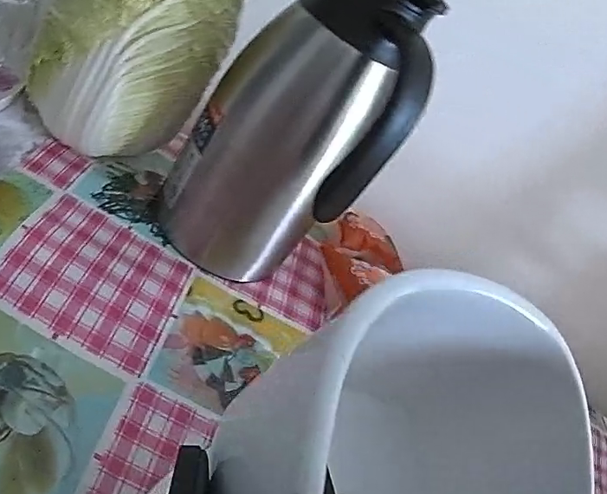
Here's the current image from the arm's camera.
I want to know how far the point at column 214, row 332 is from the camera. Give it in m. Number only.
Answer: 0.384
Which is closer to the camera if you compare the point at column 501, row 342 and the point at column 132, row 399?
Answer: point at column 501, row 342
Where along the depth axis is the point at column 35, row 375, counting from the camera? Give it in m. Number only.
Answer: 0.281
Give me the depth of the point at column 374, row 28. Give it in m. Number only.
Answer: 0.324
Tell me: the point at column 434, row 213 or the point at column 326, row 109, which is nearer the camera?
Answer: point at column 326, row 109
How far is the point at column 214, row 332 from the point at column 35, row 375? Give it in m. Number only.
Answer: 0.139
Measure the point at column 501, row 342 to the point at column 374, row 28, straight line. Give it in m. Number only.
Answer: 0.250
